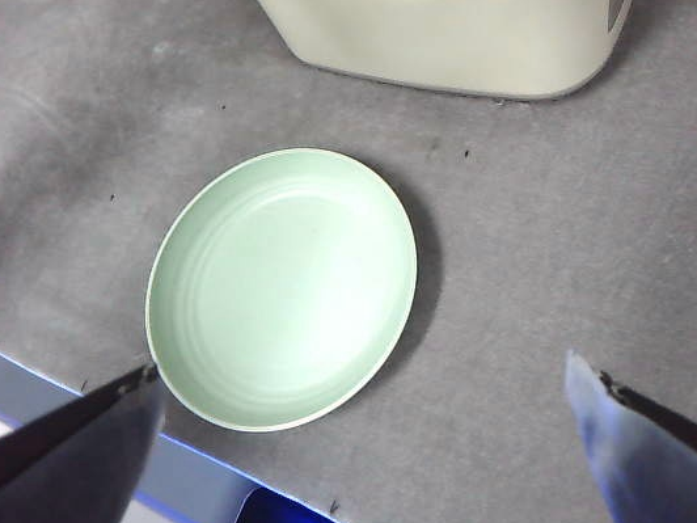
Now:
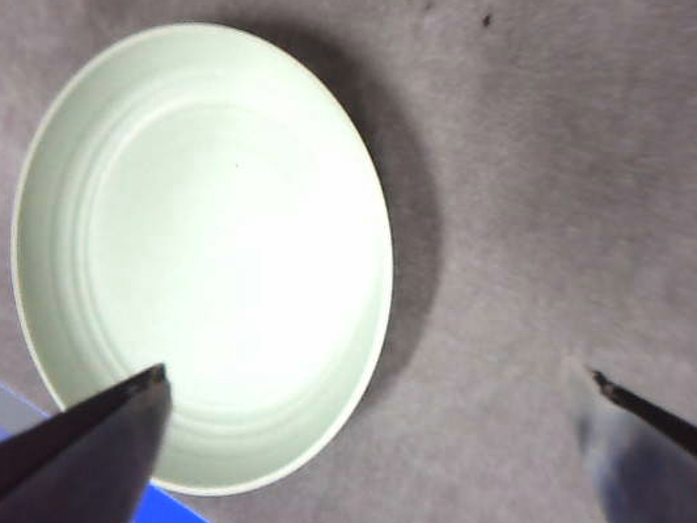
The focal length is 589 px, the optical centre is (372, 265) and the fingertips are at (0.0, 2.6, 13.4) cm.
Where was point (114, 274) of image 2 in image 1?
[215, 303]
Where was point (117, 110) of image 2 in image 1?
[236, 202]
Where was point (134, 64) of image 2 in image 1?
[255, 173]
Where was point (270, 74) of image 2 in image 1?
[344, 175]
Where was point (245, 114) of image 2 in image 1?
[323, 202]
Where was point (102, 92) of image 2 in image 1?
[229, 190]
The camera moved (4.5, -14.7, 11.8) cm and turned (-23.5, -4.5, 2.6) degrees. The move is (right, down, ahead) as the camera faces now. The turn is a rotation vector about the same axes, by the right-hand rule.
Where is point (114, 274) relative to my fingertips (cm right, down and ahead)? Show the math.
Same point in image 1: (215, 303)
Lens distortion: small
Corrected for the turn = (215, 303) rotated by (23.5, 4.5, -2.6) degrees = (253, 61)
Shift in y = 61 - 274 = -213 px
Pixels from centre = 61 - 265 = -204 px
Depth = (focal length · move down - pixels from centre · move ahead) / shift = (589 · (-14.7) - (-204) · 11.8) / (-213) = (-8658.3 - (-2407.2)) / (-213) = -6251.1 / (-213) = 29.3 cm
Right of the camera = (x - centre x) · depth / focal length = (114 - 372) · 29.3 / 589 = -12.8 cm
Down from the camera = (y - centre y) · depth / focal length = (274 - 265) · 29.3 / 589 = 0.4 cm
Offset = (right, down, depth) - fingertips = (-12.8, 0.4, 29.3) - (0.0, 2.6, 13.4) = (-12.8, -2.2, 15.9) cm
Is that point where the fingertips would close? no
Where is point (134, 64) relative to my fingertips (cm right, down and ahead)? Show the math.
Same point in image 1: (255, 173)
Lens distortion: small
Corrected for the turn = (255, 173) rotated by (23.5, 4.5, -2.6) degrees = (277, -99)
Shift in y = -99 - 64 = -163 px
Pixels from centre = -99 - 265 = -364 px
Depth = (focal length · move down - pixels from centre · move ahead) / shift = (589 · (-14.7) - (-364) · 11.8) / (-163) = (-8658.3 - (-4295.2)) / (-163) = -4363.1 / (-163) = 26.8 cm
Right of the camera = (x - centre x) · depth / focal length = (134 - 372) · 26.8 / 589 = -10.8 cm
Down from the camera = (y - centre y) · depth / focal length = (64 - 265) · 26.8 / 589 = -9.1 cm
Offset = (right, down, depth) - fingertips = (-10.8, -9.1, 26.8) - (0.0, 2.6, 13.4) = (-10.8, -11.7, 13.4) cm
Is that point where the fingertips would close? no
